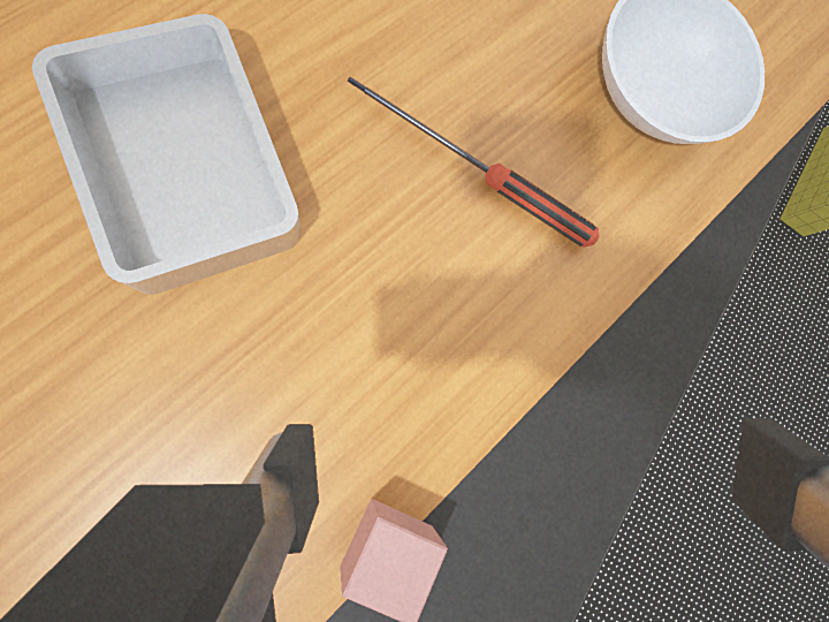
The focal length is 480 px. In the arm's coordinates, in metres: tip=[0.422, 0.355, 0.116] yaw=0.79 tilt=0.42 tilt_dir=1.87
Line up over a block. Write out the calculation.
Block: pixel (392, 562)
Spot straight below the gripper: (414, 414)
Gap right in the image ≈ -0.015 m
Gap up in the image ≈ -0.054 m
Image right, in the arm's axes = (cos(yaw), sin(yaw)) = (cos(0.79), sin(0.79)) = (0.704, 0.710)
Image up, in the arm's axes = (-sin(yaw), cos(yaw)) = (-0.710, 0.704)
Move = gap right * image right + gap up * image up = -0.015 * (0.704, 0.710) + (-0.054) * (-0.710, 0.704) = (0.028, -0.049) m
New position = tip + move = (0.422, 0.355) + (0.028, -0.049) = (0.450, 0.306) m
Length of the move = sqrt(0.028^2 + (-0.049)^2) = 0.056 m
Lined up before the move (within 0.02 m)? 0.056 >= 0.02, so no
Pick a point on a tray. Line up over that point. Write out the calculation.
Tray: pixel (167, 152)
Spot straight below the gripper: (414, 414)
Gap right in the image ≈ -0.115 m
Gap up in the image ≈ 0.124 m
Image right, in the arm's axes = (cos(yaw), sin(yaw)) = (cos(0.79), sin(0.79)) = (0.704, 0.710)
Image up, in the arm's axes = (-sin(yaw), cos(yaw)) = (-0.710, 0.704)
Move = gap right * image right + gap up * image up = -0.115 * (0.704, 0.710) + 0.124 * (-0.710, 0.704) = (-0.169, 0.006) m
New position = tip + move = (0.422, 0.355) + (-0.169, 0.006) = (0.253, 0.361) m
Length of the move = sqrt((-0.169)^2 + 0.006^2) = 0.169 m
Lined up before the move (within 0.02 m)? 0.169 >= 0.02, so no
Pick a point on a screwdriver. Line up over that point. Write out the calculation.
Screwdriver: pixel (511, 186)
Spot straight below the gripper: (414, 414)
Gap right in the image ≈ 0.049 m
Gap up in the image ≈ 0.114 m
Image right, in the arm's axes = (cos(yaw), sin(yaw)) = (cos(0.79), sin(0.79)) = (0.704, 0.710)
Image up, in the arm's axes = (-sin(yaw), cos(yaw)) = (-0.710, 0.704)
Move = gap right * image right + gap up * image up = 0.049 * (0.704, 0.710) + 0.114 * (-0.710, 0.704) = (-0.046, 0.115) m
New position = tip + move = (0.422, 0.355) + (-0.046, 0.115) = (0.376, 0.470) m
Length of the move = sqrt((-0.046)^2 + 0.115^2) = 0.124 m
Lined up before the move (within 0.02 m)? 0.124 >= 0.02, so no
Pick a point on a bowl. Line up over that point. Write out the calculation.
Bowl: pixel (683, 68)
Spot straight below the gripper: (414, 414)
Gap right in the image ≈ 0.164 m
Gap up in the image ≈ 0.196 m
Image right, in the arm's axes = (cos(yaw), sin(yaw)) = (cos(0.79), sin(0.79)) = (0.704, 0.710)
Image up, in the arm's axes = (-sin(yaw), cos(yaw)) = (-0.710, 0.704)
Move = gap right * image right + gap up * image up = 0.164 * (0.704, 0.710) + 0.196 * (-0.710, 0.704) = (-0.024, 0.254) m
New position = tip + move = (0.422, 0.355) + (-0.024, 0.254) = (0.398, 0.609) m
Length of the move = sqrt((-0.024)^2 + 0.254^2) = 0.255 m
Lined up before the move (within 0.02 m)? 0.255 >= 0.02, so no
